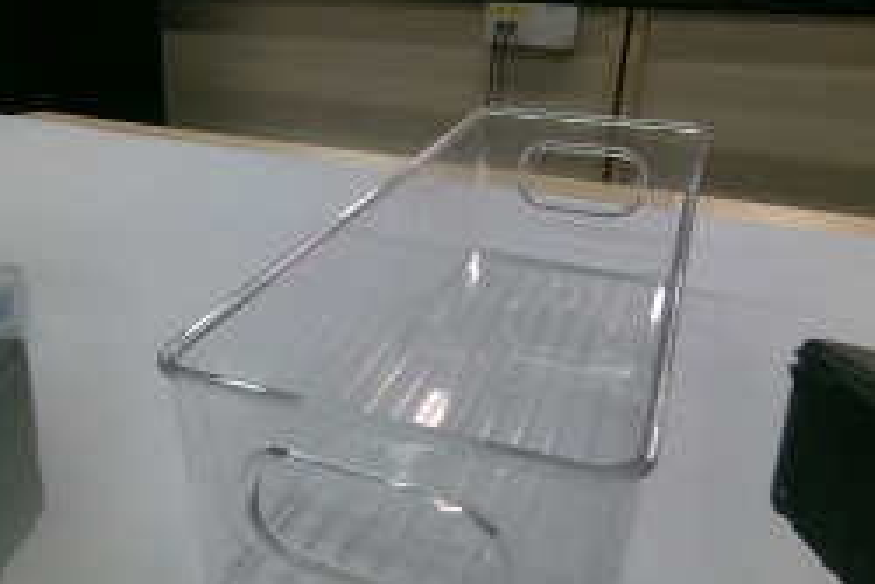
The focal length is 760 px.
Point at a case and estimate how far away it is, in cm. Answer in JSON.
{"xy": [421, 379], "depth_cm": 28.6}
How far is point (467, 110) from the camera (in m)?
1.56
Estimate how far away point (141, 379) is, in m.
0.29
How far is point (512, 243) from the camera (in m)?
0.37
